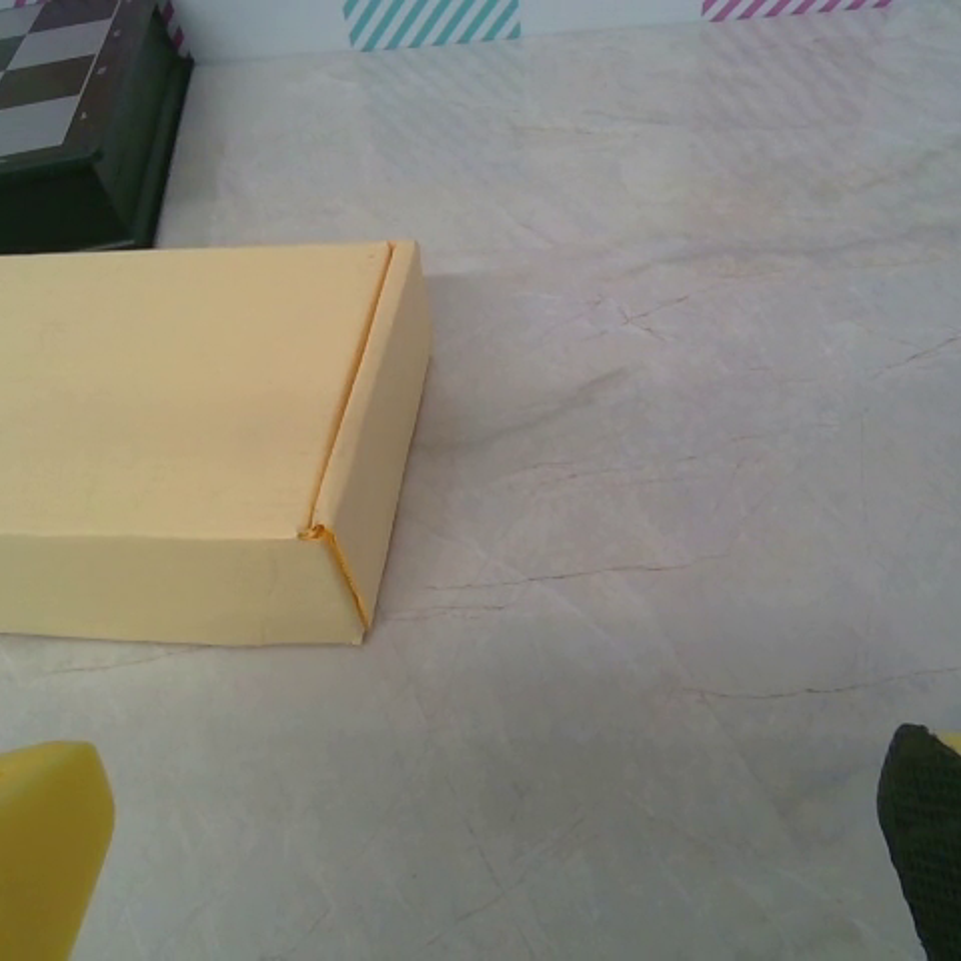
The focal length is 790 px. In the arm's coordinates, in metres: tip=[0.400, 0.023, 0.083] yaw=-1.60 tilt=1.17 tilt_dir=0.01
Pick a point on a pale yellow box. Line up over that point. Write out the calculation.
Pale yellow box: pixel (147, 445)
Where the gripper would land: (538, 918)
Gap right in the picture ≈ -0.082 m
Gap up in the picture ≈ 0.089 m
Picture right, in the arm's axes = (cos(yaw), sin(yaw)) = (cos(-1.60), sin(-1.60)) = (-0.029, -1.000)
Picture up, in the arm's axes = (-sin(yaw), cos(yaw)) = (1.000, -0.029)
Move = gap right × picture right + gap up × picture up = -0.082 × (-0.029, -1.000) + 0.089 × (1.000, -0.029) = (0.091, 0.079) m
Target = tip + move = (0.400, 0.023) + (0.091, 0.079) = (0.491, 0.102) m
Length of the move = √(0.091² + 0.079²) = 0.121 m
Lined up to begin with (within 0.02 m)? 0.121 ≥ 0.02, so no
